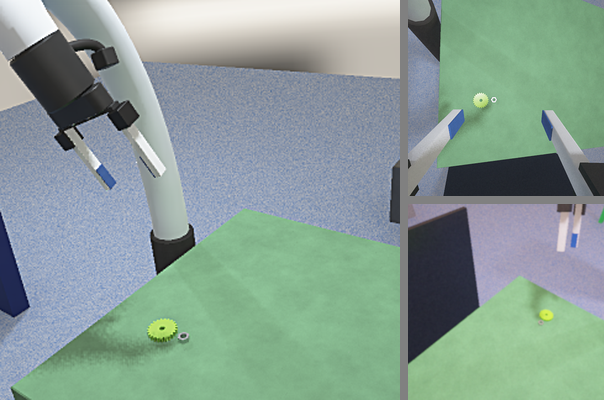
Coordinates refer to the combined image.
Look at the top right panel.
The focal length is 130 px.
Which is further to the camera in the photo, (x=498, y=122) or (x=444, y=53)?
(x=498, y=122)

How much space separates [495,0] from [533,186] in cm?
89.9

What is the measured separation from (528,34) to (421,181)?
1446 millimetres

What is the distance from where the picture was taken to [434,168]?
1.171m

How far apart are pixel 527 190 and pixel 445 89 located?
0.695 m

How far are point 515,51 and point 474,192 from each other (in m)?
0.725

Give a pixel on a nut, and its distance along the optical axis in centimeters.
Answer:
[495,100], 40.7 centimeters

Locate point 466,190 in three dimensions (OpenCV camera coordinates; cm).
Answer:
(-21.2, 49.1, 68.6)

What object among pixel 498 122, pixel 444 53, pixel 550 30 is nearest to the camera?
pixel 444 53

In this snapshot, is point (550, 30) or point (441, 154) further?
point (550, 30)

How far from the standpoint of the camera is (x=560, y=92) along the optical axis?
49.6 centimetres

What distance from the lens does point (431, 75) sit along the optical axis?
1.112 m

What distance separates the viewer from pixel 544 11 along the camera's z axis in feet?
1.471

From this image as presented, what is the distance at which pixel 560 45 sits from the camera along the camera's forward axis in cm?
48.0

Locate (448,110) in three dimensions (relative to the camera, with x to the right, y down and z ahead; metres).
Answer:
(-0.166, 0.037, 0.374)

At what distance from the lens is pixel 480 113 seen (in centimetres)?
40.3

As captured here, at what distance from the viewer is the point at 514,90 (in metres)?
0.434

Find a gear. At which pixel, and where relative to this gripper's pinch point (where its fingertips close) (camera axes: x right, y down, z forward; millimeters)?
(477, 100), offset (-82, -14, 238)

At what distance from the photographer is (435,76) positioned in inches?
44.16
